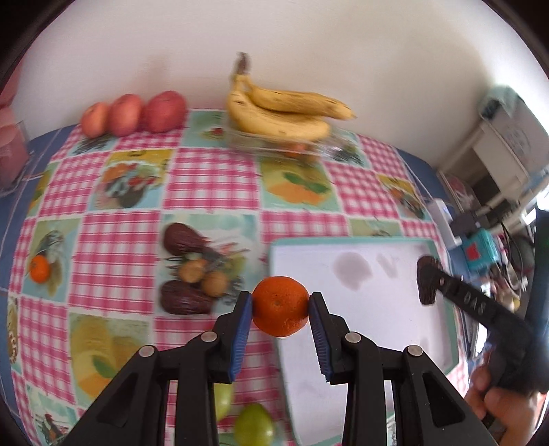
Between the point at 275,223 and the point at 190,381, the one more in the foreground is the point at 190,381.
In this image, the depth of the point at 314,231 is roughly 27 centimeters.
From the viewpoint of this photo, the point at 449,199 is 48 centimeters away.
Of the point at 154,207 and the point at 333,208, the one nearer the lens is the point at 154,207.
